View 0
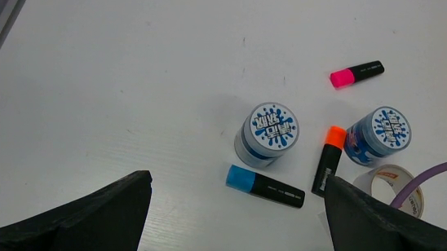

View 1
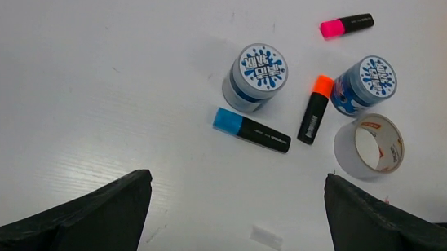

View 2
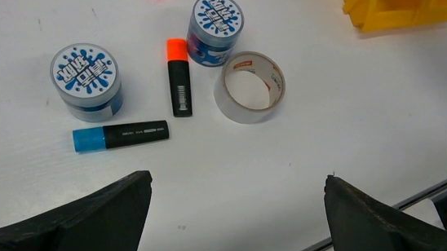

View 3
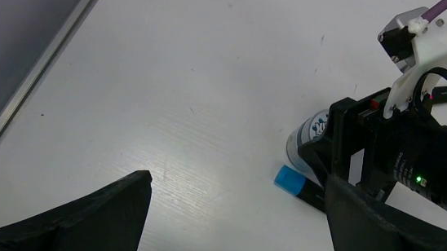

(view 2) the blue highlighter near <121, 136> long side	10.4 centimetres
